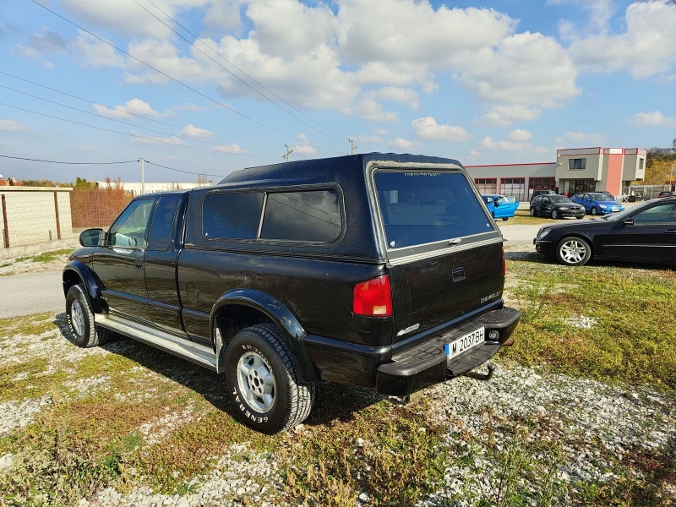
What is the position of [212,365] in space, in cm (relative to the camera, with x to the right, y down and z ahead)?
(-105, 94, 365)

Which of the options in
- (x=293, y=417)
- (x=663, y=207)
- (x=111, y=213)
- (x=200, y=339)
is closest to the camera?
(x=293, y=417)

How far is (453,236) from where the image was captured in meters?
3.48

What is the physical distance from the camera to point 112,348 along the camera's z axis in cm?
537

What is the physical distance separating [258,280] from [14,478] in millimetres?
1975

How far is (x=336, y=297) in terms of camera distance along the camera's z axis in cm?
276

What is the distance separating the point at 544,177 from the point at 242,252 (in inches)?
2481

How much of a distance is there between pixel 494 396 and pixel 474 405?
26cm

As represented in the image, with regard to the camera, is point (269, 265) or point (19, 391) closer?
point (269, 265)

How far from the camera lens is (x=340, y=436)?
3.19m

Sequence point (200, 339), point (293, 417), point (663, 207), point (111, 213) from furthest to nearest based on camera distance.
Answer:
point (111, 213) > point (663, 207) > point (200, 339) > point (293, 417)

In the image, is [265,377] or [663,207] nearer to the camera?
[265,377]

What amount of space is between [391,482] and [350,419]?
848 millimetres

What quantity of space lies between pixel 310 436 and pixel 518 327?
10.7 feet

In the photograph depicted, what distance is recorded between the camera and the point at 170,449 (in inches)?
121

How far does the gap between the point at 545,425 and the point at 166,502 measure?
2681 millimetres

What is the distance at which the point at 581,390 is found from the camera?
382cm

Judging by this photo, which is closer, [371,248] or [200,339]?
[371,248]

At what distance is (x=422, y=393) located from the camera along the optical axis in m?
3.68

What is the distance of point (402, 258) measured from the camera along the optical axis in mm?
2816

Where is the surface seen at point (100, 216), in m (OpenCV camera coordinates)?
(-11.51, -1.78, 21.17)

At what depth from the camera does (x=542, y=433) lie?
125 inches

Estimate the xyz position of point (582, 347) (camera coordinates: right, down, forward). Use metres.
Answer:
(2.60, 1.00, 4.63)
